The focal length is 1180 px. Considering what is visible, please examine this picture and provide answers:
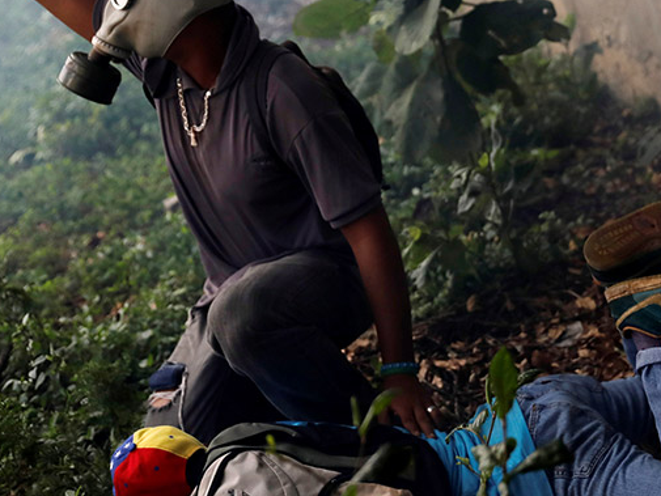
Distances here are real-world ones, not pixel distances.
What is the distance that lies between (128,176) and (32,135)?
167 centimetres

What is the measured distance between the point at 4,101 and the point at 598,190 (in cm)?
543

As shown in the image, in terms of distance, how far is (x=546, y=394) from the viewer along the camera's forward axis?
9.38 ft

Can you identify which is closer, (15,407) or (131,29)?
(131,29)

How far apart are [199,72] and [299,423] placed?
2.97 ft

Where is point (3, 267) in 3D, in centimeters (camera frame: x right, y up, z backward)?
(-139, -8, -512)

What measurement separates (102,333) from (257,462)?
160 cm

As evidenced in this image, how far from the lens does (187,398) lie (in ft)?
10.4

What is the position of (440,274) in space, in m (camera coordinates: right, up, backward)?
(0.37, -0.09, -3.97)

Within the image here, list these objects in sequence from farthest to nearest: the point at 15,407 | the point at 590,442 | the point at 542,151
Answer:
1. the point at 542,151
2. the point at 15,407
3. the point at 590,442

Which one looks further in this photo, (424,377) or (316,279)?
(424,377)

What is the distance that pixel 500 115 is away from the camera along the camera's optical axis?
16.0 ft

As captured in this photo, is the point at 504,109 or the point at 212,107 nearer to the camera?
the point at 212,107

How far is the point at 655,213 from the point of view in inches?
114

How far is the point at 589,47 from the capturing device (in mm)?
5108

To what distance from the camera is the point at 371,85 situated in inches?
176

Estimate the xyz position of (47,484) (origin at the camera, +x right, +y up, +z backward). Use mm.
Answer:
(-747, -625, -3232)

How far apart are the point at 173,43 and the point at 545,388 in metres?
1.24

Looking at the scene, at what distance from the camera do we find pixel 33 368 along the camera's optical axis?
3731 mm

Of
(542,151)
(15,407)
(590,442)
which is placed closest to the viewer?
(590,442)

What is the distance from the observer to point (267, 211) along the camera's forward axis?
303 cm

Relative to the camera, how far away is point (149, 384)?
339 cm

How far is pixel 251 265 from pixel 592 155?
7.10 ft
